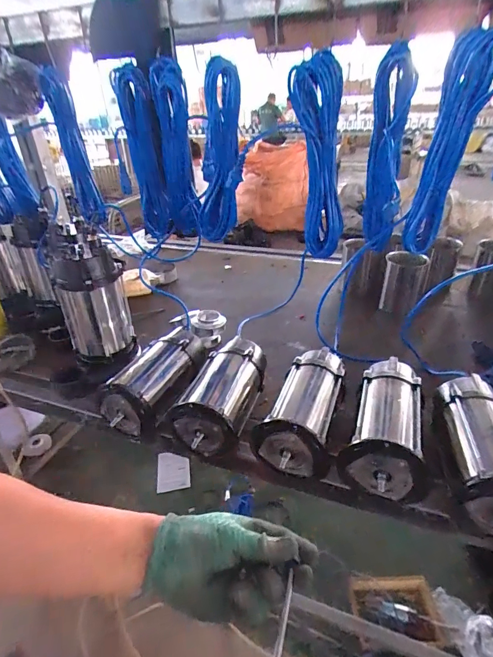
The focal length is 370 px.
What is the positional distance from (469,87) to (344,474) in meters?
0.659

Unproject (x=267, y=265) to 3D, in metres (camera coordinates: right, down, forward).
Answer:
(0.089, -0.272, 1.596)

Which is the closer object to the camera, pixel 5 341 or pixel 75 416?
pixel 75 416

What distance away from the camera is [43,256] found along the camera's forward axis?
1050 millimetres

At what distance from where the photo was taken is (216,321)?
1040 mm

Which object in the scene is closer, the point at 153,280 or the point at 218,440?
the point at 218,440

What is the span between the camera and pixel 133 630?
1168mm

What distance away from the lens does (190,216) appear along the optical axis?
100.3cm

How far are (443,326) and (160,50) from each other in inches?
39.64

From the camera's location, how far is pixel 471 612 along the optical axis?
1.105 m

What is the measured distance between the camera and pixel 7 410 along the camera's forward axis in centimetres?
153.4

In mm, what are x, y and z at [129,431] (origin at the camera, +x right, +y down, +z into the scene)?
(-241, 211, 763)

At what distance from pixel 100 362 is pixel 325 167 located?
0.658 meters

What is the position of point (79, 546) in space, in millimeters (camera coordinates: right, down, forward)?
(-150, 196, 335)

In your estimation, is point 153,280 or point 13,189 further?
point 153,280

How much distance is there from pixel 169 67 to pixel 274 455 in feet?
2.479

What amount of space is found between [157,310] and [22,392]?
495mm

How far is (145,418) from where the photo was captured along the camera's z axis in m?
0.736

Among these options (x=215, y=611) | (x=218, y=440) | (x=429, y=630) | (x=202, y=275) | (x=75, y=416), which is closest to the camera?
(x=215, y=611)

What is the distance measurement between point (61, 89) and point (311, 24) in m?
0.595

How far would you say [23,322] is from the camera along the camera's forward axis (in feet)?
3.754

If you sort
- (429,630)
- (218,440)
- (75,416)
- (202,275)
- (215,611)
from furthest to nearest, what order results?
(202,275) > (429,630) > (75,416) > (218,440) > (215,611)

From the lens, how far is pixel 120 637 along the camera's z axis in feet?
3.775
